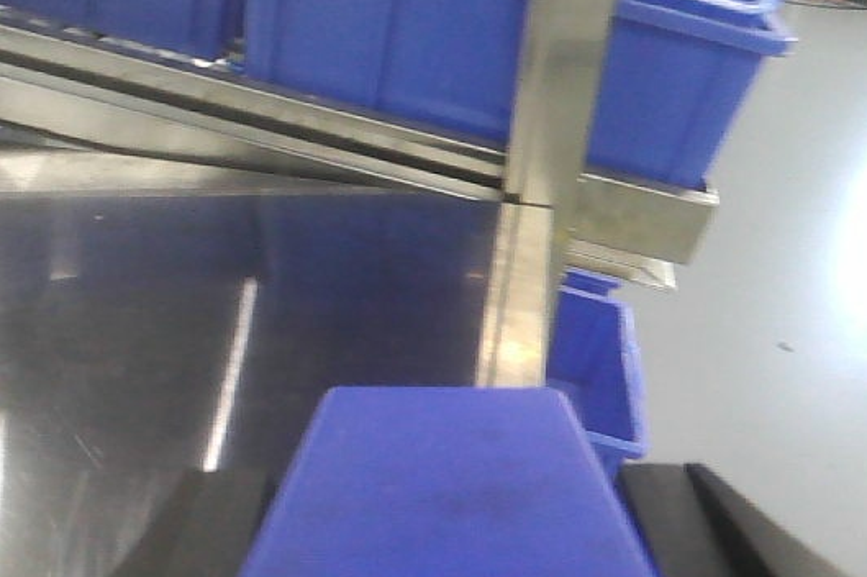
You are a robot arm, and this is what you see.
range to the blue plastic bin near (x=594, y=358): 54.4 inches.
